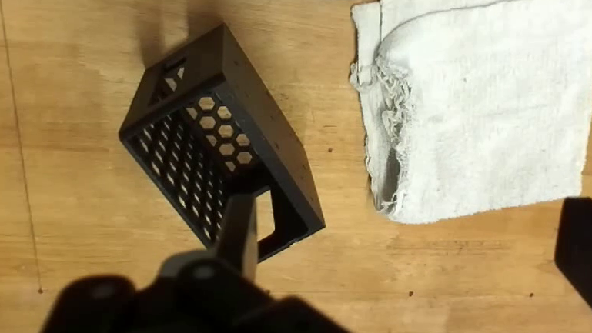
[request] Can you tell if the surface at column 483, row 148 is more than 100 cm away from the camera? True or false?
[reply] False
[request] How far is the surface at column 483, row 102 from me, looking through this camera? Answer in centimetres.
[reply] About 50.4 cm from the camera.
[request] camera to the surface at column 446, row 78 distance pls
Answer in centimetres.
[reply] Somewhere near 48.8 cm.
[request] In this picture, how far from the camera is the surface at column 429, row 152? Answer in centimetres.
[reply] 49.3 cm or so.
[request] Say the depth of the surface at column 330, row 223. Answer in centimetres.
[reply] 55.9 cm.
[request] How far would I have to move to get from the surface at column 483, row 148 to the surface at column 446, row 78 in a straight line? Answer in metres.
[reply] Estimated: 0.082 m.
